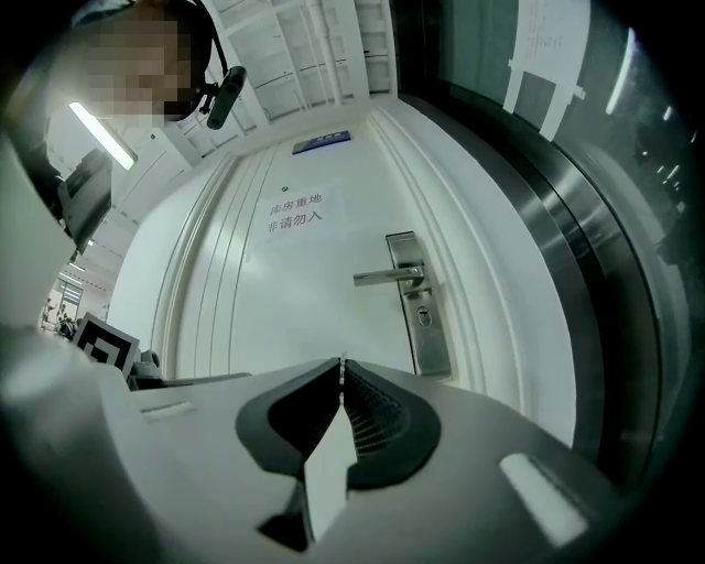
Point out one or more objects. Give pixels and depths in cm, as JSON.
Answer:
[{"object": "keyhole", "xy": [424, 321], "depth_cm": 30.5}, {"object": "handle", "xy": [389, 277], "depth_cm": 29.4}]

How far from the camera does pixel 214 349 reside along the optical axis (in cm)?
36.7

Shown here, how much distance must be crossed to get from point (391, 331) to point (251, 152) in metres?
1.278

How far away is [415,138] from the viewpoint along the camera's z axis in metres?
0.501

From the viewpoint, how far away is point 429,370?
10.64 inches

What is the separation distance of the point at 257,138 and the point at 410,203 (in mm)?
1258

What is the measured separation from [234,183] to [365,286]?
0.907 metres

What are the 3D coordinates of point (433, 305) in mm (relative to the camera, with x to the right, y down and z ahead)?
(166, 57, 312)

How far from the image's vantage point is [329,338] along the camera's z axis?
33.3 centimetres

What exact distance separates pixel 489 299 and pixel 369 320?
9.45 inches

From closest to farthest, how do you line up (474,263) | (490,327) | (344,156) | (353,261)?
(490,327)
(474,263)
(353,261)
(344,156)

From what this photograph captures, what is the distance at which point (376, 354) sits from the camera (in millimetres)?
305

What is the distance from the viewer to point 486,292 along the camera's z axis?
0.869ft

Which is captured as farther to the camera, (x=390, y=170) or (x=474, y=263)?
(x=390, y=170)

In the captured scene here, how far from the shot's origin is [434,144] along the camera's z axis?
0.485m

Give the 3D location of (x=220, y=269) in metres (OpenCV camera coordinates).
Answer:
(-0.434, -0.027, 0.475)

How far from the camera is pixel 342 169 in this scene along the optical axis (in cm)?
55.6

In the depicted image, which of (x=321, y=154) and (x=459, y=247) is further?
(x=321, y=154)
